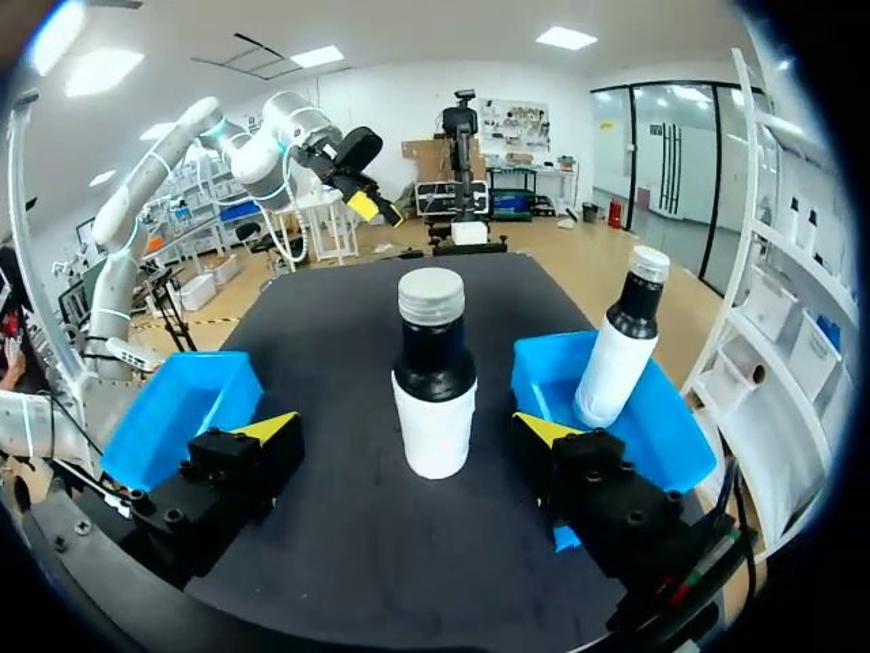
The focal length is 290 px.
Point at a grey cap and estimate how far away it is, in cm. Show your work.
Position in the image: (430, 291)
Opposite edges: (398, 296), (464, 296)
Size in pixels = 464 - 398 = 66 px
Physical size ≈ 3.8 cm
Depth = focal length · physical size / size in pixels = 290 · 3.8 / 66 = 16.7 cm
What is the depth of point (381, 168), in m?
3.726
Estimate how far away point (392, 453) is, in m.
0.280
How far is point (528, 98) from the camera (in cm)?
316.6
